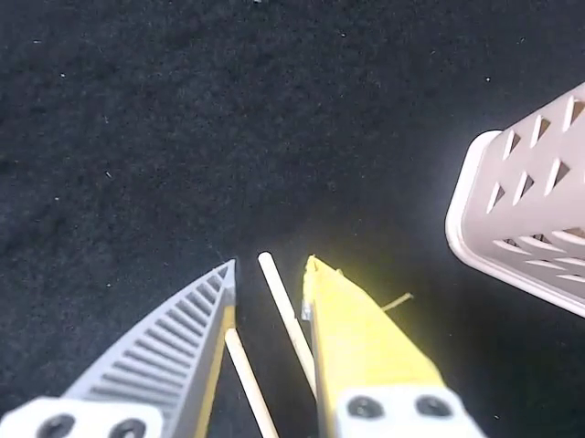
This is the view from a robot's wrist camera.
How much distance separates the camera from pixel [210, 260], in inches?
7.1 inches.
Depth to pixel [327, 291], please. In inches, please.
4.7 inches.
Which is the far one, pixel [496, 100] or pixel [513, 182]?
Pixel [496, 100].
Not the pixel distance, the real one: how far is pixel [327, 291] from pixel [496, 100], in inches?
6.4 inches.
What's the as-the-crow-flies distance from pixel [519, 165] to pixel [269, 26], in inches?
5.2 inches.
